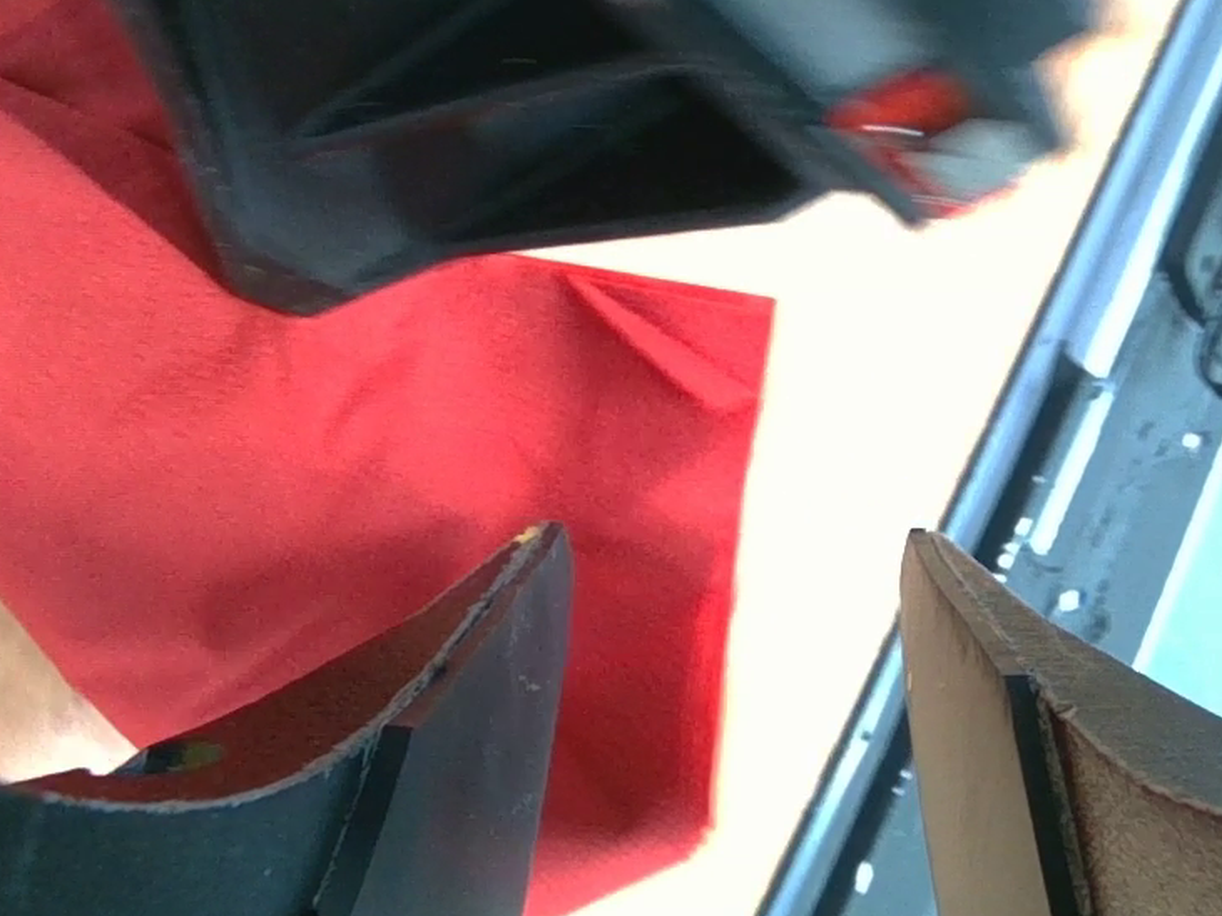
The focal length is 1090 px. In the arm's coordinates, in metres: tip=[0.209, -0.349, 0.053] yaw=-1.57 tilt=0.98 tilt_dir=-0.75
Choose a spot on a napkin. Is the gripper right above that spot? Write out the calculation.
Napkin: at (30, 313)
Going straight down, the gripper lands at: (547, 495)
Offset right in the image: about -0.071 m
Offset up in the image: about 0.036 m
Image right, in the arm's axes = (cos(yaw), sin(yaw)) = (cos(-1.57), sin(-1.57)) = (0.001, -1.000)
Image up, in the arm's axes = (-sin(yaw), cos(yaw)) = (1.000, 0.001)
Move = offset right * image right + offset up * image up = -0.071 * (0.001, -1.000) + 0.036 * (1.000, 0.001) = (0.036, 0.071) m
New position = tip + move = (0.209, -0.349) + (0.036, 0.071) = (0.245, -0.278) m
Length of the move = sqrt(0.036^2 + 0.071^2) = 0.080 m
Lined up (within 0.02 m)? 0.080 >= 0.02, so no
